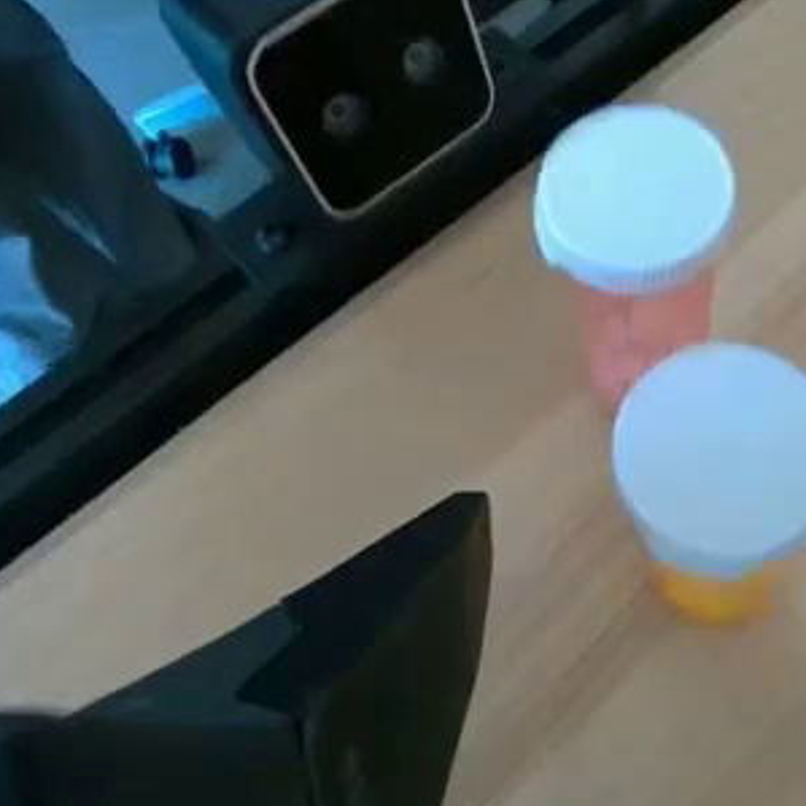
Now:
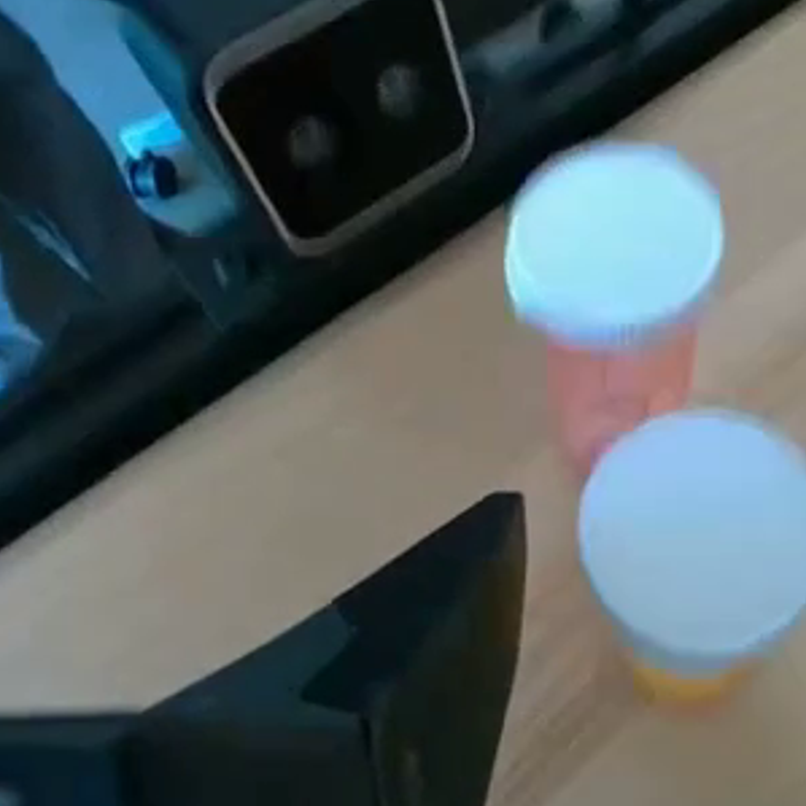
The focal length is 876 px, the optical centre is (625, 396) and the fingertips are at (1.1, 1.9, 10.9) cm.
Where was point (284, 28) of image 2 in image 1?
[314, 7]
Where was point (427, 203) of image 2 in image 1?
[455, 171]
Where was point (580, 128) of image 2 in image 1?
[596, 91]
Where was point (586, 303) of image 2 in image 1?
[609, 254]
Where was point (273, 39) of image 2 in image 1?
[303, 18]
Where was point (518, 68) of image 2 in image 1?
[532, 35]
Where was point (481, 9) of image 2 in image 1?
out of view
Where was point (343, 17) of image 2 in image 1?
out of view
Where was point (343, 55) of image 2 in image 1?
[366, 31]
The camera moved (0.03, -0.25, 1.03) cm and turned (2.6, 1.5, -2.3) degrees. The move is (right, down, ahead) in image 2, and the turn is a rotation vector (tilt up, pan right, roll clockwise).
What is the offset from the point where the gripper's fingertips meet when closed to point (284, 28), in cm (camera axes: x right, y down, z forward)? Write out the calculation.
In image 1: (314, 7)
Lens distortion: small
With the camera's turn undone = (314, 7) rotated by (-2.6, -1.5, 2.3) degrees = (309, 38)
Disparity in x = 309 - 284 = 25 px
Pixels from centre = 309 - 625 = -316 px
Depth = (focal length * move right - pixels from centre * move ahead) / disparity = (876 * 0.03 - (-316) * 1.03) / 25 = (26.28 - (-325.48)) / 25 = 351.76 / 25 = 14.1 cm
Right of the camera = (x - centre x) * depth / focal length = (284 - 625) * 14.1 / 876 = -5.5 cm
Down from the camera = (y - centre y) * depth / focal length = (28 - 396) * 14.1 / 876 = -5.9 cm
From the fingertips = (right, down, depth) - fingertips = (-5.5, -5.9, 14.1) - (1.1, 1.9, 10.9) = (-6.6, -7.8, 3.2) cm
Between the fingers? no
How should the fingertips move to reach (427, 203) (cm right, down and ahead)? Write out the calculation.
In image 1: (455, 171)
Lens distortion: small, but there's too little parallax to triangulate reliably
Estimated depth ≈ 17.2 cm
Right of the camera = (x - centre x) * depth / focal length = (427 - 625) * 17.2 / 876 = -3.9 cm
Down from the camera = (y - centre y) * depth / focal length = (203 - 396) * 17.2 / 876 = -3.8 cm
From the fingertips = (right, down, depth) - fingertips = (-3.9, -3.8, 17.2) - (1.1, 1.9, 10.9) = (-5.0, -5.7, 6.3) cm
Between the fingers? no
